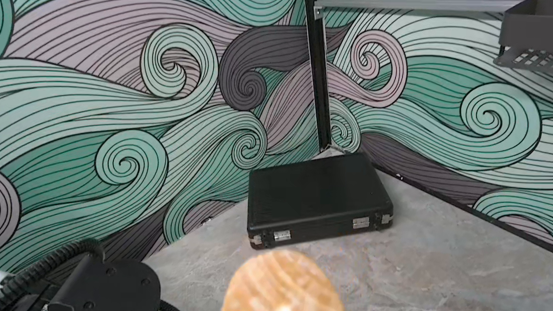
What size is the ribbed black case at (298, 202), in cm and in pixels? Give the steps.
Actual span ≈ 29.8 cm
Endpoints: (248, 211), (384, 188)
Span in the image = √((384 − 248)² + (211 − 188)²) = 138 px
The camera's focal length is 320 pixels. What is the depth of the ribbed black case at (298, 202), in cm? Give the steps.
Depth = focal length × actual span ÷ span in the image = 320 × 29.8 ÷ 138 = 69.1 cm
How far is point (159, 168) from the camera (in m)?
0.71
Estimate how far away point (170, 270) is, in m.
0.66
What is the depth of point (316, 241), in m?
0.67
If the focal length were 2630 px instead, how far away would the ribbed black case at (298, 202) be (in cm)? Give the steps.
Depth = focal length × actual span ÷ span in the image = 2630 × 29.8 ÷ 138 = 567.9 cm
